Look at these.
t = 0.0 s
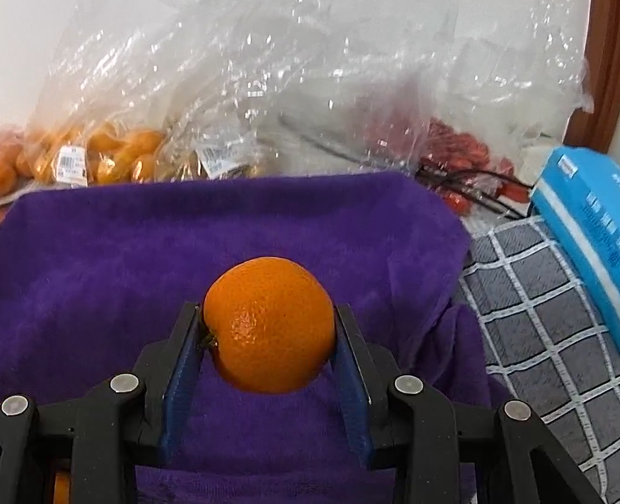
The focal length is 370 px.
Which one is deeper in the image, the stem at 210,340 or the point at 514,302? point at 514,302
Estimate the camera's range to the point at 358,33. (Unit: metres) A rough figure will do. 0.18
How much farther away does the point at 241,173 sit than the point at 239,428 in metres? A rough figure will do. 0.12
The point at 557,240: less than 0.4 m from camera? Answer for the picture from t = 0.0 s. Yes
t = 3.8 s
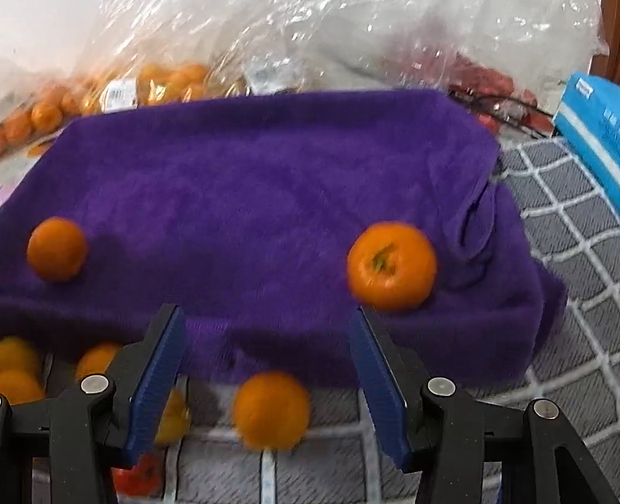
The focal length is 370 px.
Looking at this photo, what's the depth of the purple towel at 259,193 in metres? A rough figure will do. 0.25
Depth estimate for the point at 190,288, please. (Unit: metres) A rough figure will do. 0.20
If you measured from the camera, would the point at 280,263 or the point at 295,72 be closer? point at 280,263
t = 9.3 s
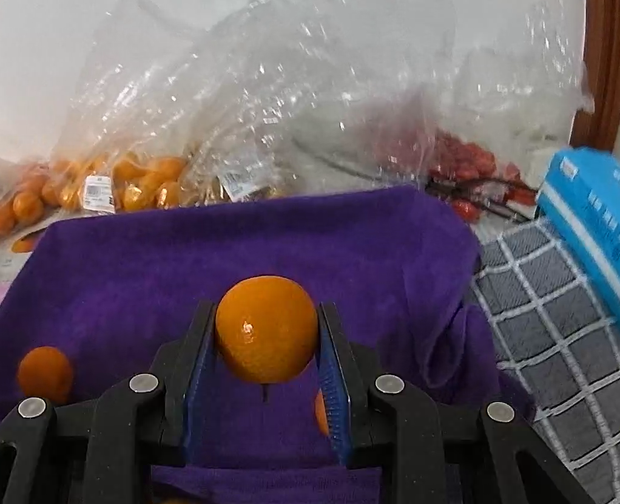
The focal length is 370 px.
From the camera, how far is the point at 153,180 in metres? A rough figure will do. 0.34
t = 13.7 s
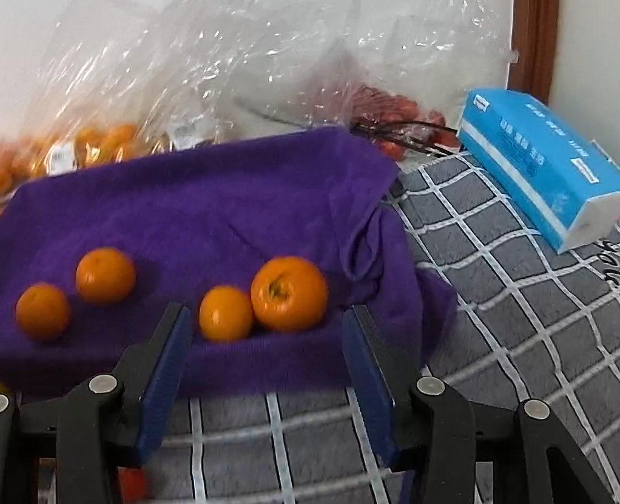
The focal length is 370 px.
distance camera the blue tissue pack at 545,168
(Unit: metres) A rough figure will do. 0.23
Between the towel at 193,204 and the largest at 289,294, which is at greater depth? towel
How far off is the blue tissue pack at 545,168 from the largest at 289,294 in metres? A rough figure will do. 0.20
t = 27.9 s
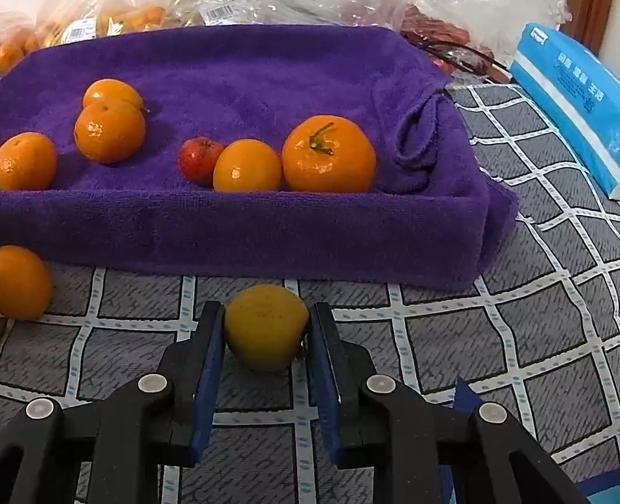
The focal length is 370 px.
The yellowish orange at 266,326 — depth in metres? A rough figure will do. 0.11
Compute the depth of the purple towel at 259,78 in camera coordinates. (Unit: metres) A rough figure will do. 0.26
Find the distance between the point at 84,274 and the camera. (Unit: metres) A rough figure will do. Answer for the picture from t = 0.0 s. 0.24
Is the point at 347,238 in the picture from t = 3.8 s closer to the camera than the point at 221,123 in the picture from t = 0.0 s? Yes
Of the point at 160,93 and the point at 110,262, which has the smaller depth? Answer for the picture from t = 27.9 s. point at 110,262
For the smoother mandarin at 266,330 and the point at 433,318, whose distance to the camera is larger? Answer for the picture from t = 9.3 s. point at 433,318
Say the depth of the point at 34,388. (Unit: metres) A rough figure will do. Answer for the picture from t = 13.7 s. 0.18
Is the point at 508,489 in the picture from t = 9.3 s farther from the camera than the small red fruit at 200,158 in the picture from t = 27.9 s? No
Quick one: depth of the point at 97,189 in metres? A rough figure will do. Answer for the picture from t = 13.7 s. 0.31
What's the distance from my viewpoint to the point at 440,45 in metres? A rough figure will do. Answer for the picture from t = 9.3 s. 0.21
